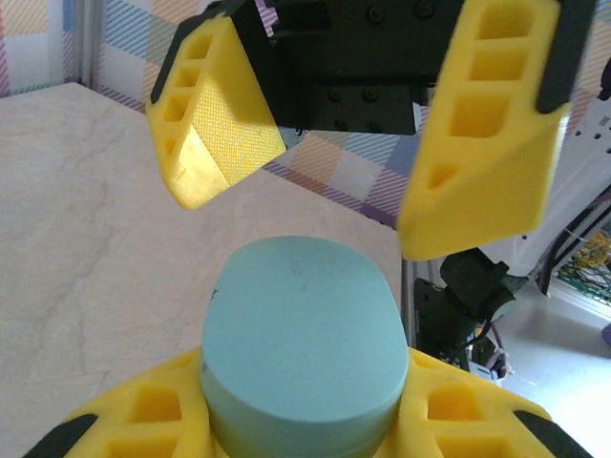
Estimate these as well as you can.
### Are the camera and the light-blue oval charging case at (301, 334) separated by more than 15cm?
1. Yes
2. No
2

### Let me know how far beyond the surface at (299, 80) the surface at (599, 210) sits along the viewing direction.
1. 51.4cm
2. 26.2cm
3. 13.4cm
1

### between the surface at (199, 43) and the surface at (218, 320) which is further from camera
1. the surface at (199, 43)
2. the surface at (218, 320)
1

### How far into the scene is the surface at (319, 70), counting from the camera?
1. 48.7cm
2. 15.2cm
3. 27.2cm
2

### Determine whether the surface at (466, 233) or the surface at (185, 252) is closer to the camera.
1. the surface at (185, 252)
2. the surface at (466, 233)
2

